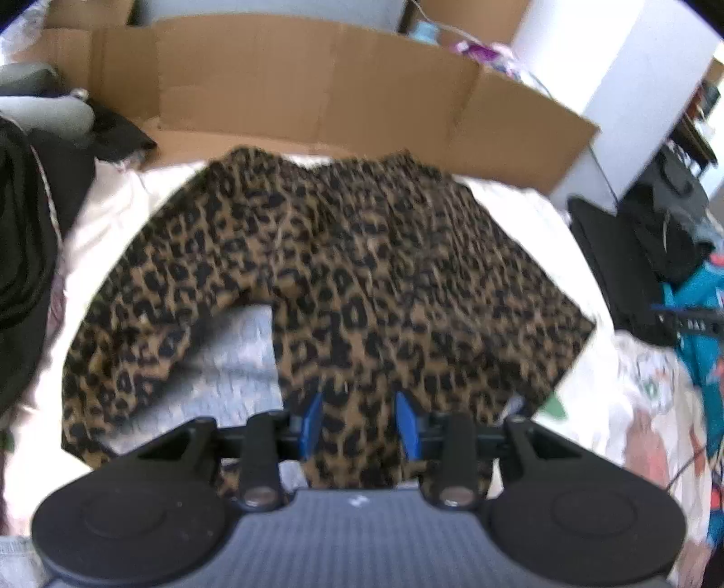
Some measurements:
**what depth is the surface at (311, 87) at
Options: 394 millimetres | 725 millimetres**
394 millimetres

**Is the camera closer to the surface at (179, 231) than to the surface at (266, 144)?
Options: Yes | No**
Yes

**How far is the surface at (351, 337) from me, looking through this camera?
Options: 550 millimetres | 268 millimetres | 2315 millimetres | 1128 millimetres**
268 millimetres

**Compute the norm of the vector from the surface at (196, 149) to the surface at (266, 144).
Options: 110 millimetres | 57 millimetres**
110 millimetres

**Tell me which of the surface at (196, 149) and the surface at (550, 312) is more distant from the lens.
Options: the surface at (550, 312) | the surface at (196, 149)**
the surface at (196, 149)

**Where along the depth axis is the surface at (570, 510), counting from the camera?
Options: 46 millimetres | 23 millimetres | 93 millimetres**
46 millimetres

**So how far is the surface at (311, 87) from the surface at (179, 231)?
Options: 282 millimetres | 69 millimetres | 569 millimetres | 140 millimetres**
282 millimetres

